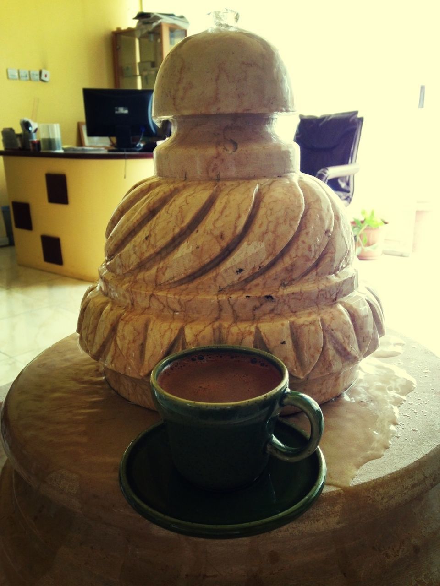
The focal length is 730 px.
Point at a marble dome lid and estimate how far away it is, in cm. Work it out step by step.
Location: (222, 75)
Endpoints: (156, 79), (286, 70)
Size in the image = √((286 − 156)² + (79 − 70)²) = 130 px
Physical size ≈ 15.1 cm
Depth = focal length × physical size / size in the image = 730 × 15.1 / 130 = 84.8 cm
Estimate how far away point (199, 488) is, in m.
0.72
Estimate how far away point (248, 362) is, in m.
0.75
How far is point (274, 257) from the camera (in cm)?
81.9
